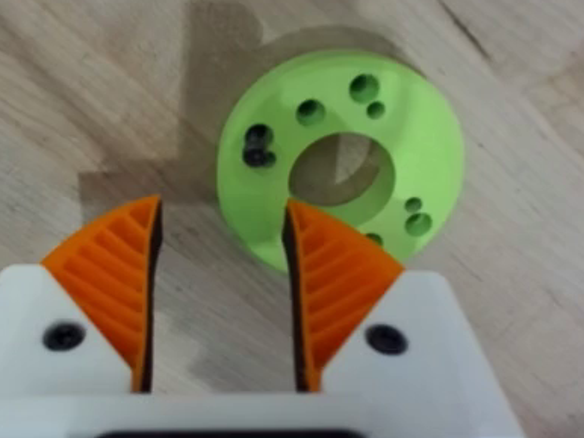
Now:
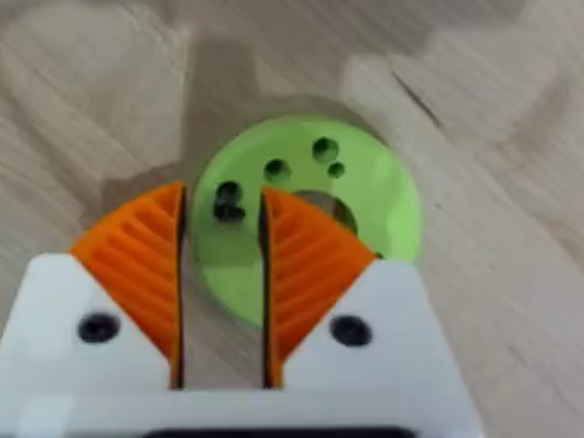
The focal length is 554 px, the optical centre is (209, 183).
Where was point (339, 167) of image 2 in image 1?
[378, 107]
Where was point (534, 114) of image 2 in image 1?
out of view
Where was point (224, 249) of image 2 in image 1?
[253, 198]
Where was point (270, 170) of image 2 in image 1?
[303, 110]
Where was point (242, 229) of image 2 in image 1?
[272, 175]
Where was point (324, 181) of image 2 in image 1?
[362, 122]
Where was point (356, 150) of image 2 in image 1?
[397, 88]
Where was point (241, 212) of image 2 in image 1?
[271, 157]
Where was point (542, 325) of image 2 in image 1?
[582, 266]
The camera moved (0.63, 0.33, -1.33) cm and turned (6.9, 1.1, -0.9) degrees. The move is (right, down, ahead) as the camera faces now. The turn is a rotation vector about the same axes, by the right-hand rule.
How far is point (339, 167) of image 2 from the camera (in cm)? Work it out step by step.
In image 1: (378, 107)
Lens distortion: small
With the camera's turn undone = (378, 107) rotated by (-6.9, -1.1, 0.9) degrees = (366, 177)
Parallax in x = 366 - 339 = 27 px
Pixels from centre = 366 - 209 = 157 px
Depth = (focal length * move right - pixels from centre * move ahead) / parallax = (554 * 0.63 - 157 * (-1.33)) / 27 = (349.02 - (-208.81)) / 27 = 557.83 / 27 = 20.7 cm
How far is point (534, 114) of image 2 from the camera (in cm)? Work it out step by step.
In image 1: out of view, so can't triangulate
Depth ~ 22.1 cm
